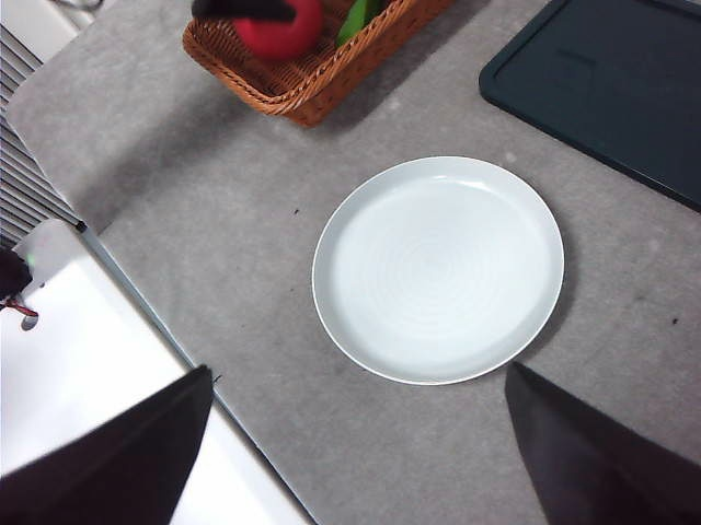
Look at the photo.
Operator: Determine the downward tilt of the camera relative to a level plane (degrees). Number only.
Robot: 59
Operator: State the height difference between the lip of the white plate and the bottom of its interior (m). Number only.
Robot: 0.013
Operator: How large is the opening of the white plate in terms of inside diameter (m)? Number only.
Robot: 0.175
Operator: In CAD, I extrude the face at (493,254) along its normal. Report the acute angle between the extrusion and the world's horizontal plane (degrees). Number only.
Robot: 89
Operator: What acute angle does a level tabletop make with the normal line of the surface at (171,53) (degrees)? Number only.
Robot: 90
